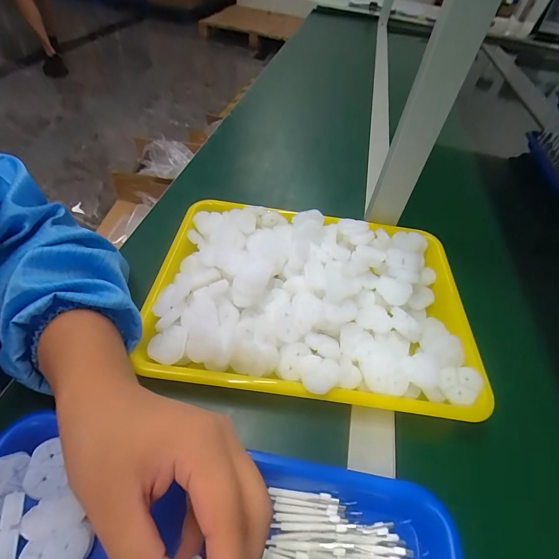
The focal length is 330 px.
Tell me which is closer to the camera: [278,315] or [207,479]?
[207,479]

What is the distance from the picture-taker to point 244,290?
33.6cm

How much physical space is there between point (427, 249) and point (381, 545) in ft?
1.09

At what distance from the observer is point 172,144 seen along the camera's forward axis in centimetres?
88.4

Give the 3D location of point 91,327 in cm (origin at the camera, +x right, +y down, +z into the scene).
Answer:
(-14.3, 3.6, 24.8)

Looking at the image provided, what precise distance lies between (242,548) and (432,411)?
0.653ft

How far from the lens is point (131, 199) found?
2.854ft

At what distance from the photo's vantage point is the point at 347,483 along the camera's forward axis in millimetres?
240

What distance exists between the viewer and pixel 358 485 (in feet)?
0.79

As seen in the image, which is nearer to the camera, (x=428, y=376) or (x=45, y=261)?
(x=45, y=261)

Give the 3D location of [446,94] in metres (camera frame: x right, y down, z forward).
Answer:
(0.160, -0.177, 0.312)

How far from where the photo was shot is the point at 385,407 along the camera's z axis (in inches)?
10.94

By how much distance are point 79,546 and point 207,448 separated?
0.13 meters

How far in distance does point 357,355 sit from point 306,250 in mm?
125

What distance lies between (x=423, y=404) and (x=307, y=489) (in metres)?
0.12

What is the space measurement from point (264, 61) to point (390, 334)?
230.1 cm

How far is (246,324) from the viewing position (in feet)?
1.05

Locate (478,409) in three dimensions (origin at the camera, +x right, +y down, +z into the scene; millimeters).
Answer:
(174, 114, 284)

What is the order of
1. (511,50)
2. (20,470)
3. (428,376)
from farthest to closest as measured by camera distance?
(511,50), (428,376), (20,470)

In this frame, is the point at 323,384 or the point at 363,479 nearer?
the point at 363,479

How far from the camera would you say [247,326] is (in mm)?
318

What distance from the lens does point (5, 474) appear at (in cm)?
22.3

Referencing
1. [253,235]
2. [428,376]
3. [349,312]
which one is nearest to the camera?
[428,376]
